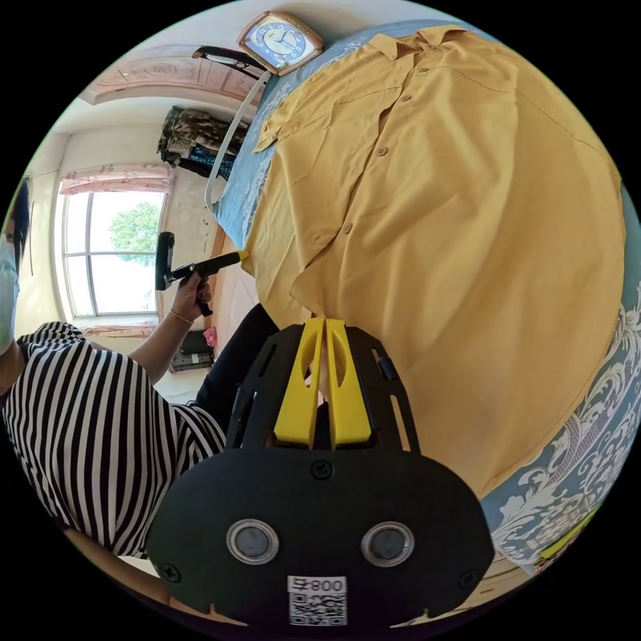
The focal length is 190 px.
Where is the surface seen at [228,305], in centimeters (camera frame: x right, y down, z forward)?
(-138.8, -27.4, 253.9)

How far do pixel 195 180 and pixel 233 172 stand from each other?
226.9 centimetres

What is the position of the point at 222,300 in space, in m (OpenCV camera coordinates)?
(-1.636, -0.379, 2.780)

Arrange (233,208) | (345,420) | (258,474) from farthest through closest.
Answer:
(233,208) > (345,420) > (258,474)

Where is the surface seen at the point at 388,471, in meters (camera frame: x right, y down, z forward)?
(0.019, 0.043, 0.043)

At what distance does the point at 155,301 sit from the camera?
260.9 cm

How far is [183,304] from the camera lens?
13.35 inches

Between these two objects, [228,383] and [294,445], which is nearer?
[294,445]

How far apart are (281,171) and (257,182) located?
16.6cm

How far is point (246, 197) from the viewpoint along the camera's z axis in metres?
0.504

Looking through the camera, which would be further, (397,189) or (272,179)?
(272,179)

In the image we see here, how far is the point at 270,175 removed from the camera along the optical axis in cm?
36.8

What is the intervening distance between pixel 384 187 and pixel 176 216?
329.5 centimetres

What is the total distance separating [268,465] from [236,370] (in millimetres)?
380

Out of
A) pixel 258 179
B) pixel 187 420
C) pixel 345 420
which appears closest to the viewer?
pixel 345 420

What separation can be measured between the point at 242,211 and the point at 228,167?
6.736 feet

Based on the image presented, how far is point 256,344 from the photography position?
0.362m

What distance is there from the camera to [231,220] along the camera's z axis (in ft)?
1.979

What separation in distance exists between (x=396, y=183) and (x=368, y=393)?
0.222 meters

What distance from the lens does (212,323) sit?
331.8 centimetres

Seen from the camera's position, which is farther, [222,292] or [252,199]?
[222,292]

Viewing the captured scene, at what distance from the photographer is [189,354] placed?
3.077 m

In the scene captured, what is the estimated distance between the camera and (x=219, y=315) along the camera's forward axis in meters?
2.948
